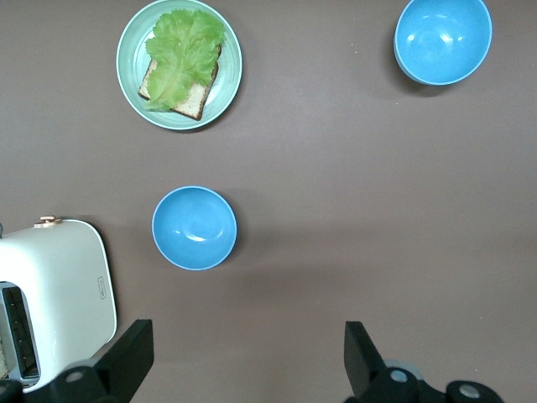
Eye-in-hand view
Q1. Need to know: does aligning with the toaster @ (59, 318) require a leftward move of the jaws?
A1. yep

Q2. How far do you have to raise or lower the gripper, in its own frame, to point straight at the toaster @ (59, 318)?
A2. down 11.4 cm

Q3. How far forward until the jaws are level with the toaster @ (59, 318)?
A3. ~26.1 cm

